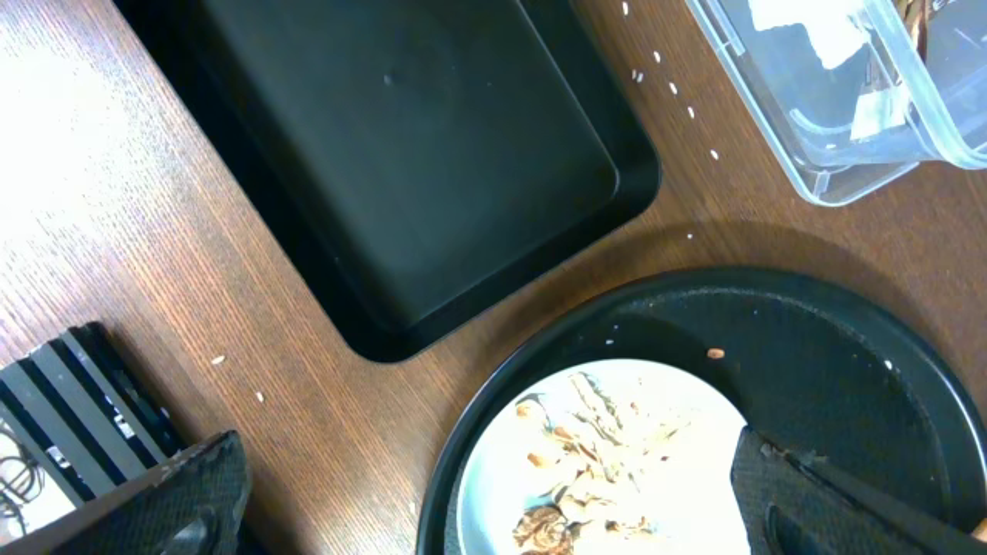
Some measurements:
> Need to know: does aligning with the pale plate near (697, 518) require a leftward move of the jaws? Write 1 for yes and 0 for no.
0
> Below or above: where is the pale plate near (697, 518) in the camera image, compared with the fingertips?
Below
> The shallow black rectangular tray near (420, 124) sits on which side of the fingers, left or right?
Left
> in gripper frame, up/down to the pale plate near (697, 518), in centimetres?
Down: 20.3 cm
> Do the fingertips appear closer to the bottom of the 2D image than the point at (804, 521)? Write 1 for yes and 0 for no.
0
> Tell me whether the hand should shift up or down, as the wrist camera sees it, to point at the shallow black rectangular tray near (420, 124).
Up
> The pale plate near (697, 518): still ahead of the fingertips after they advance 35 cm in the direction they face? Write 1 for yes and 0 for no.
0
